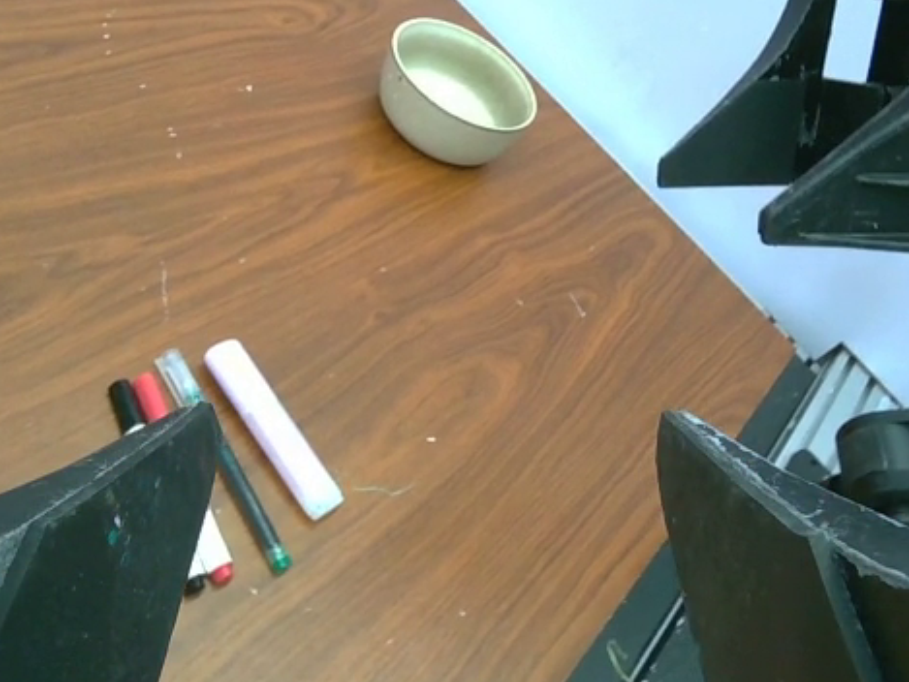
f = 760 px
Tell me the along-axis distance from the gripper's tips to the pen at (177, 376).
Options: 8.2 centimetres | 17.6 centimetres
17.6 centimetres
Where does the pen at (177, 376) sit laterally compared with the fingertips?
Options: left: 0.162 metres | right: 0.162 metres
left: 0.162 metres
